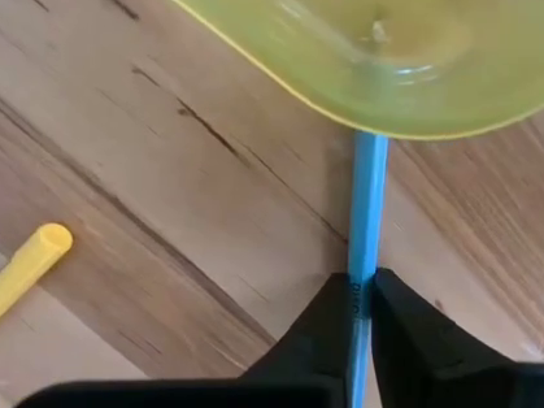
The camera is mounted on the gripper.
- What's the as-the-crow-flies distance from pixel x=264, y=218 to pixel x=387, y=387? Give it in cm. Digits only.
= 4.6
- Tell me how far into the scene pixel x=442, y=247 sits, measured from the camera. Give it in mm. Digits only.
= 95
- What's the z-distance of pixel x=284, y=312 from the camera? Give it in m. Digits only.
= 0.111
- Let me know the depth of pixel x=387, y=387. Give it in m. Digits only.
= 0.078
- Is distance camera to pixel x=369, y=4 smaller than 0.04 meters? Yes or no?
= No.
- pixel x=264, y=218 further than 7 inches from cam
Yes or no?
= No.
